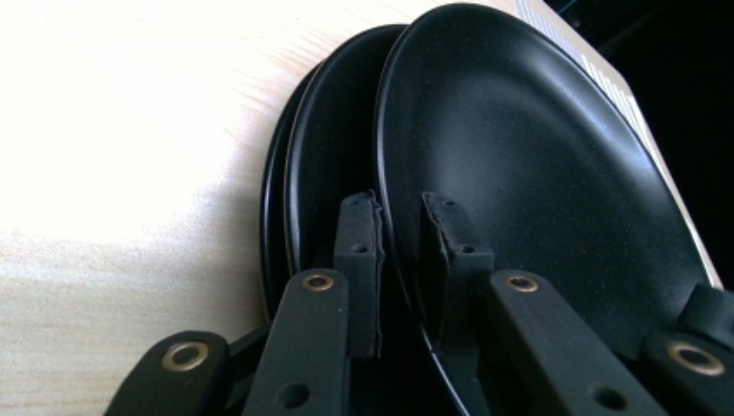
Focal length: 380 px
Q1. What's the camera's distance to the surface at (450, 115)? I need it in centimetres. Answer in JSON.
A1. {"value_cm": 17.8}

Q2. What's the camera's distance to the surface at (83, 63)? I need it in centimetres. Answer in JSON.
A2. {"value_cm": 11.5}

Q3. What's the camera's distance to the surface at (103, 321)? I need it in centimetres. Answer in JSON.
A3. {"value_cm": 9.4}

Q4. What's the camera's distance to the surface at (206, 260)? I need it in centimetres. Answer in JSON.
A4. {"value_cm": 11.5}

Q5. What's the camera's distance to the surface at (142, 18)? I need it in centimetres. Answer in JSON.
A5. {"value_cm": 13.3}

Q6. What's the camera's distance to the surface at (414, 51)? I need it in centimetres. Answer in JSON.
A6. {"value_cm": 16.1}

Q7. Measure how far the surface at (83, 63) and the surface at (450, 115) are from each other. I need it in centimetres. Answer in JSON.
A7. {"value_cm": 14.2}

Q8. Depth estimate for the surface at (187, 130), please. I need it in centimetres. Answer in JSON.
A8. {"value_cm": 12.7}

